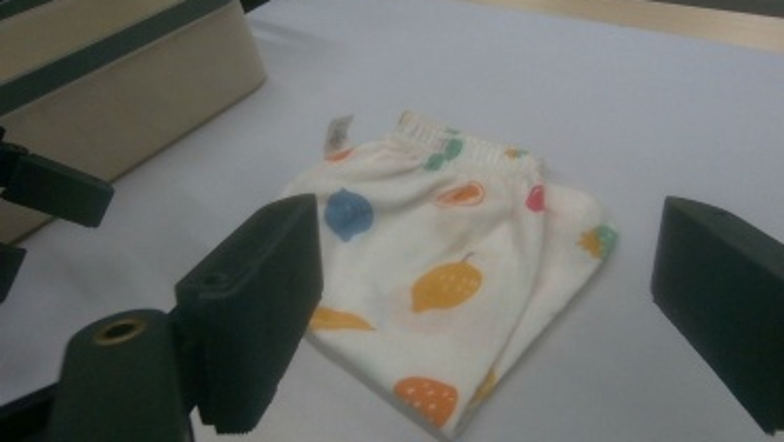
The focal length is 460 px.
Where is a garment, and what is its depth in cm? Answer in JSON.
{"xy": [452, 274], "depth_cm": 22.0}
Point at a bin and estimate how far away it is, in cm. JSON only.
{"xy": [116, 64], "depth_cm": 29.9}
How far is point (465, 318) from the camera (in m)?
0.20
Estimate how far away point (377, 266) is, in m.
0.23
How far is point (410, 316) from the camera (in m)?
0.21
